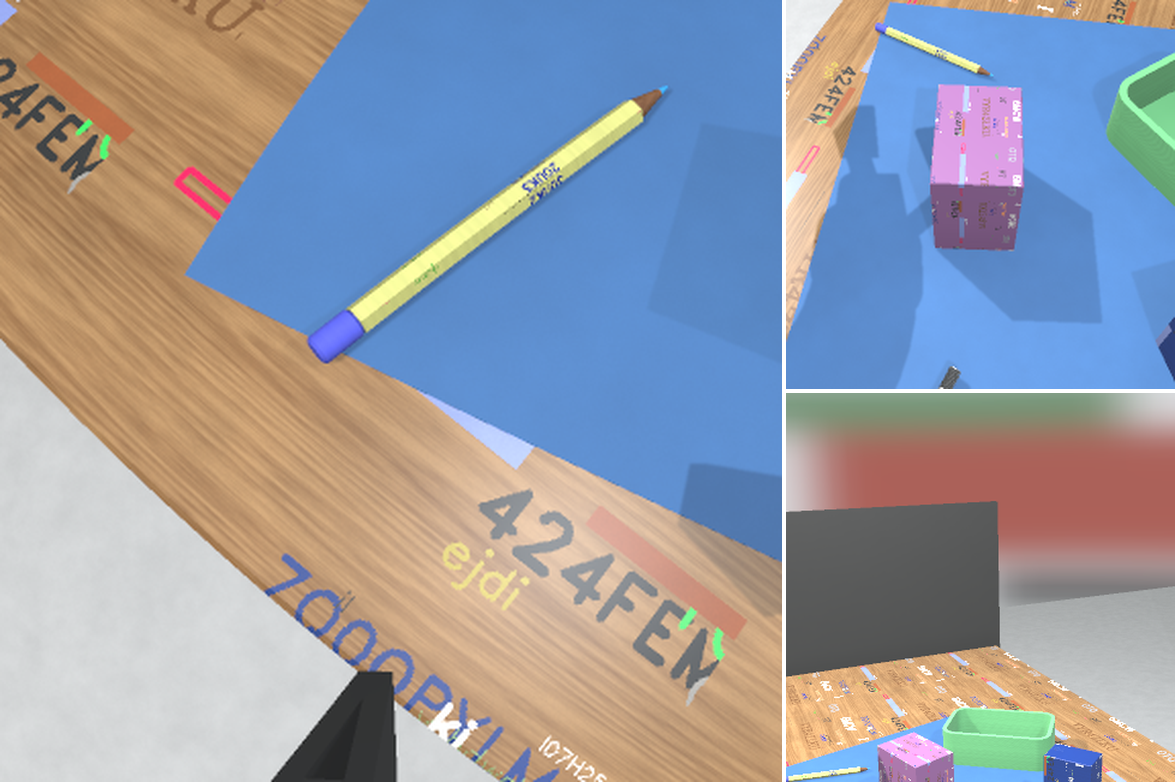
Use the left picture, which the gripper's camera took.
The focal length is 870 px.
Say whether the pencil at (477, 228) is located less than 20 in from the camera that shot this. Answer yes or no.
yes
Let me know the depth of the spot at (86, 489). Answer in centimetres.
112.3 cm
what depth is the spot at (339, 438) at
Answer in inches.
9.4 in
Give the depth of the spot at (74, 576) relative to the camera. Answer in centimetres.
109.2 cm
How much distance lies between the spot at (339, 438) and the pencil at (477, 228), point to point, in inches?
2.8 in
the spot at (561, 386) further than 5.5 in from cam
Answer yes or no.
yes
